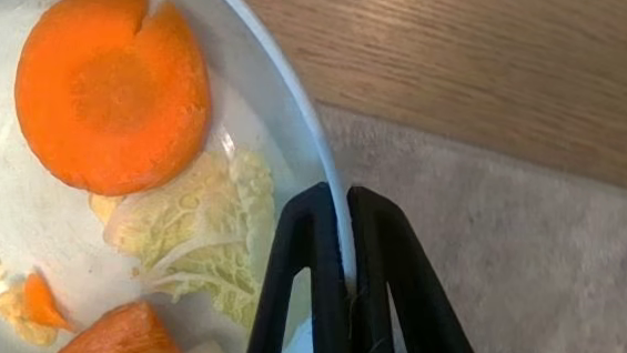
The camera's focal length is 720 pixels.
- the spot at 26,193 range from camera (m): 0.16
- farthest of the spot at 181,69 and the spot at 625,38: spot at 625,38
- straight-line distance the spot at 181,69 to the spot at 537,302 (m): 0.71
- the spot at 515,68 or the spot at 174,222 nearer camera: spot at 174,222
- the spot at 537,302 range from camera (m): 0.78
- Euclidean distance the spot at 174,222 to the spot at 26,193 (m): 0.04
